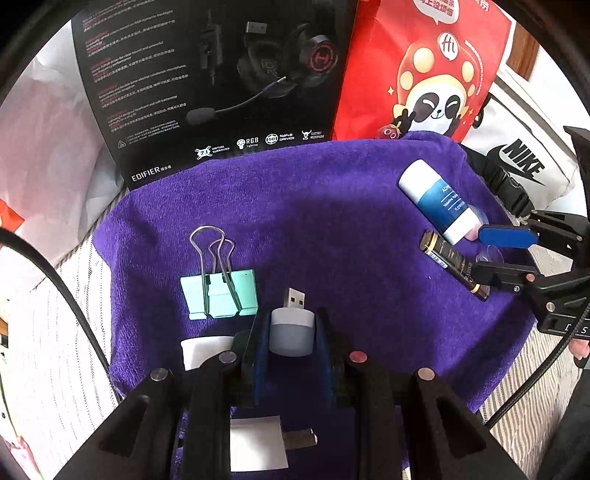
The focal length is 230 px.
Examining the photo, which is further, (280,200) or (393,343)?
(280,200)

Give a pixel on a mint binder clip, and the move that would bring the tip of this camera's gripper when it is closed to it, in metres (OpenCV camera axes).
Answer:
(219,294), offset (-0.038, -0.014, -0.014)

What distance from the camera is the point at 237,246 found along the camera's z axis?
0.148 m

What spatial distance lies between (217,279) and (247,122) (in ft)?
0.443

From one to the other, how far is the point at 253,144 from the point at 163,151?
8.2cm

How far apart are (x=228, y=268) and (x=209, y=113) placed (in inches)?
4.82

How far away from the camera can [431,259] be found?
15.5 cm

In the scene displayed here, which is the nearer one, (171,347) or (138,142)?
(171,347)

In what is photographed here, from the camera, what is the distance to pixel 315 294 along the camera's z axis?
0.136 metres

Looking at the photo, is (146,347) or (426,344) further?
(426,344)

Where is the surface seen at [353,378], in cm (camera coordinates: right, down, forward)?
(2.3, 4.4, 7.1)

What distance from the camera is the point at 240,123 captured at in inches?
6.42

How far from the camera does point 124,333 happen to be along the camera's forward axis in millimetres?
85

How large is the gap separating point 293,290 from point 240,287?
0.028m

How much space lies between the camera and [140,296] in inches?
4.07

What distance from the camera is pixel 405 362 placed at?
0.118 m

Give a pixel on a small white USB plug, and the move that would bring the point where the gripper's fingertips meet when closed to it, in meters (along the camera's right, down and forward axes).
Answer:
[293, 327], offset (0.001, -0.001, -0.026)

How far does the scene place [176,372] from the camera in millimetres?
97

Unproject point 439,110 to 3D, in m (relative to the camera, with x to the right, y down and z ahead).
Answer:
(0.169, -0.165, 0.176)
